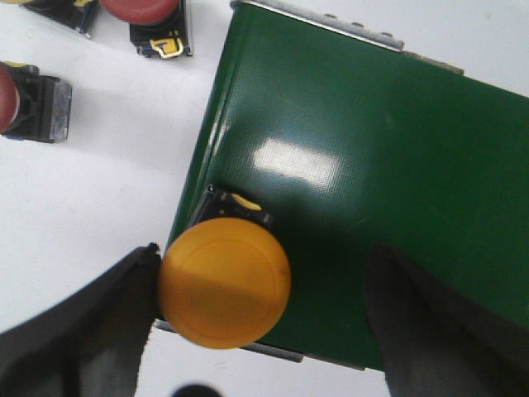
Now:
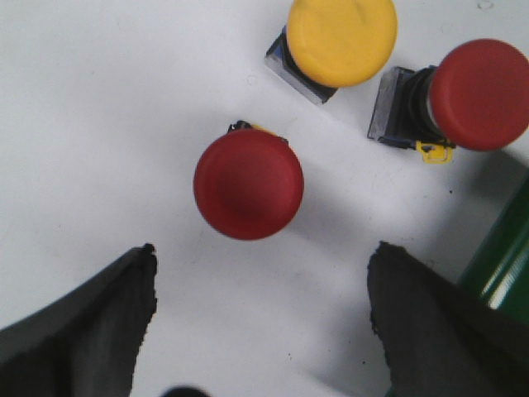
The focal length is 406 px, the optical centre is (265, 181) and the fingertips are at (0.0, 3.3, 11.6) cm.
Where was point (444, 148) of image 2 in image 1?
[174, 40]
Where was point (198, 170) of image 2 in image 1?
out of view
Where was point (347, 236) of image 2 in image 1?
[155, 147]
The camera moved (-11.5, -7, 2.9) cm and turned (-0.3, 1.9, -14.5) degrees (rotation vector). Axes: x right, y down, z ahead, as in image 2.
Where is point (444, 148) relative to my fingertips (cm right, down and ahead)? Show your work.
Match in image 1: (174, 40)
Lens distortion: small
Without the rotation = (174, 40) rotated by (0.3, -1.9, 14.5) degrees = (199, 17)
Shift in x = 199 - 444 = -245 px
Pixels from centre = 199 - 265 = -66 px
Depth = (focal length * move right - pixels from centre * move ahead) / shift = (406 * (-11.5) - (-66) * 2.9) / (-245) = (-4669 - (-191.4)) / (-245) = -4477.6 / (-245) = 18.3 cm
Right of the camera = (x - centre x) * depth / focal length = (444 - 265) * 18.3 / 406 = 8.1 cm
Down from the camera = (y - centre y) * depth / focal length = (148 - 181) * 18.3 / 406 = -1.5 cm
Offset = (right, down, depth) - fingertips = (8.1, -1.5, 18.3) - (0.0, 3.3, 11.6) = (8.1, -4.8, 6.7) cm
Would closing now pinch that exact spot? no
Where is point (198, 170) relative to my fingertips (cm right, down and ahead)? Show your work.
Match in image 1: out of view, so can't triangulate
Depth by eye: about 13.9 cm
Right of the camera = (x - centre x) * depth / focal length = (198 - 265) * 13.9 / 406 = -2.3 cm
Down from the camera = (y - centre y) * depth / focal length = (170 - 181) * 13.9 / 406 = -0.4 cm
Offset = (right, down, depth) - fingertips = (-2.3, -0.4, 13.9) - (0.0, 3.3, 11.6) = (-2.3, -3.7, 2.3) cm
Would closing now pinch that exact spot? no
